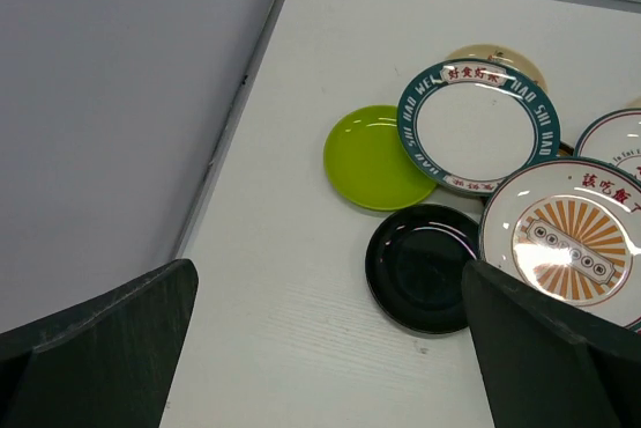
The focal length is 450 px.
Prompt: Which way should the black plate at (x=418, y=252) slide to get farther from the centre of the photo, left or right?
Response: right

Prompt: The black plate at (x=418, y=252) gets reached by a sideways scan starting at the image centre if the scan goes which way, right or left?
Response: right

